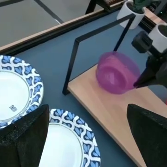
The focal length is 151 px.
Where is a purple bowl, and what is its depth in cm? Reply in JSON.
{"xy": [115, 73], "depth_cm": 38.2}
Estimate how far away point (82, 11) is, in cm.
217.3
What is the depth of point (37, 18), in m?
1.830
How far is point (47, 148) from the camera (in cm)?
32.5
